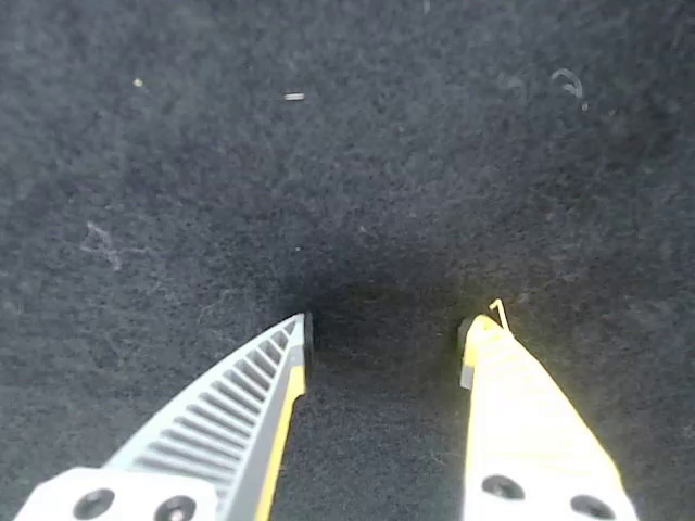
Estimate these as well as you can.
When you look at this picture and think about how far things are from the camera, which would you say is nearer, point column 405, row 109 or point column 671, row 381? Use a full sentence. Of point column 405, row 109 and point column 671, row 381, the one in front from the camera's view is point column 405, row 109.
